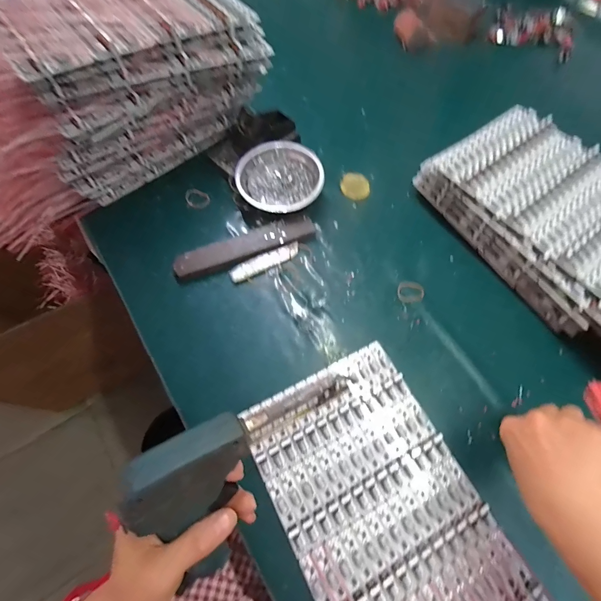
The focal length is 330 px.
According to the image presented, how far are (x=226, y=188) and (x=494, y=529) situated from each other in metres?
0.545

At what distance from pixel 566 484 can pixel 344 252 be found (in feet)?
1.122

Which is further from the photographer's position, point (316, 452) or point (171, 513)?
point (316, 452)

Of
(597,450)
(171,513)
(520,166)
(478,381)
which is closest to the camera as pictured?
(171,513)

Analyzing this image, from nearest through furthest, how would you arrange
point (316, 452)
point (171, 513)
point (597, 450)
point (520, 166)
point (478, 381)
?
point (171, 513) < point (597, 450) < point (316, 452) < point (478, 381) < point (520, 166)

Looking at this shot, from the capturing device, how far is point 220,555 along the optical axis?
0.285 m

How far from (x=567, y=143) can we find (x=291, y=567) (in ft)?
2.113

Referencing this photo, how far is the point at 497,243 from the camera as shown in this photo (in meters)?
0.449

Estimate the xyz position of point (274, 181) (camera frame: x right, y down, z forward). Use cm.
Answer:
(-4.1, -18.6, 52.3)

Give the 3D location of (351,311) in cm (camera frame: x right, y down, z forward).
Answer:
(6.7, 1.4, 44.1)

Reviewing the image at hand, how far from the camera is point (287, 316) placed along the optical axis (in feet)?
1.435

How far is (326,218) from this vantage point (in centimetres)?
50.2

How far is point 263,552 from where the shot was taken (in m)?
0.331

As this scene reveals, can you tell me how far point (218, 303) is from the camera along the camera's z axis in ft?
1.470

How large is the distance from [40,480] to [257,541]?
1.172 m

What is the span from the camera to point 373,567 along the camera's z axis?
32.7cm

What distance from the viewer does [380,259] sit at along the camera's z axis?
19.06 inches

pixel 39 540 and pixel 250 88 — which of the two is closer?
pixel 250 88

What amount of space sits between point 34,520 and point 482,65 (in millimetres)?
1804

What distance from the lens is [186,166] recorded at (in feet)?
1.776

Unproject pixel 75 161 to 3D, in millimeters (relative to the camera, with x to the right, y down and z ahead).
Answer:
(-285, -176, 424)

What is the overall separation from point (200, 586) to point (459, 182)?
0.606 meters

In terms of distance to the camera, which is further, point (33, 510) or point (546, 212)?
point (33, 510)
